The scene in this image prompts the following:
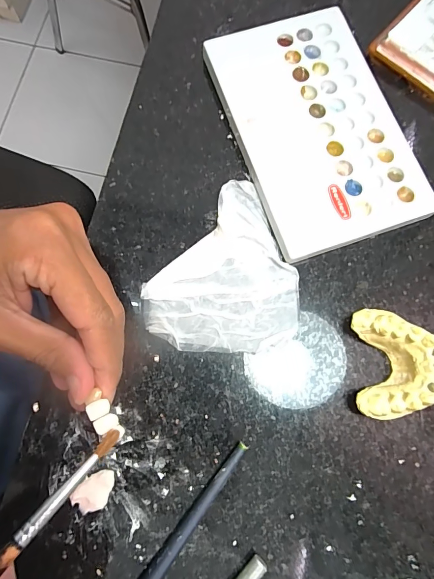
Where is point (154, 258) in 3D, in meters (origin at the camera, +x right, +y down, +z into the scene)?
(-0.038, -0.017, 0.209)

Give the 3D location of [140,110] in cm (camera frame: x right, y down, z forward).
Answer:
(-5.1, -11.5, 23.2)

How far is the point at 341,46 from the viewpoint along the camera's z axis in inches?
9.27

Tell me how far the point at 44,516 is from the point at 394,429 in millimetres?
172

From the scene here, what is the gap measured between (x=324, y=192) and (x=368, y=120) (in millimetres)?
56

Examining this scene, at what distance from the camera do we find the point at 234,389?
19.3 cm

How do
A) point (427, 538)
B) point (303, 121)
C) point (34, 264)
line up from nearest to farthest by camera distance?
point (34, 264), point (427, 538), point (303, 121)

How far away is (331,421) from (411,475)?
4.8cm

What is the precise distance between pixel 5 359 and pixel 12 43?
136.1 centimetres

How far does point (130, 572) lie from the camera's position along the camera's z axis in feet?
0.552

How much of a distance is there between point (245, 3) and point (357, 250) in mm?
191

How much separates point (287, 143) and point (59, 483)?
230mm

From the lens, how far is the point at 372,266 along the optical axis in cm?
21.3

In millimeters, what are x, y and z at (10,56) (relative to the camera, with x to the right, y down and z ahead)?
(-727, -809, 1247)

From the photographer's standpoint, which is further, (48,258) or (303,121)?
(303,121)

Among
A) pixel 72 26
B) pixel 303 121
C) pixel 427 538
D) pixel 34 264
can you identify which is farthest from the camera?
pixel 72 26

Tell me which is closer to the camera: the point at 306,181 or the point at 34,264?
the point at 34,264

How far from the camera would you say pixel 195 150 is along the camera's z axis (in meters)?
0.227

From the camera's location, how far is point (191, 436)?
0.609ft

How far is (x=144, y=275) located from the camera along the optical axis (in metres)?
0.206

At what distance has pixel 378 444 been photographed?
0.618 feet

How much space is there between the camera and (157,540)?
6.78 inches

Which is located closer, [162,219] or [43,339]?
[43,339]
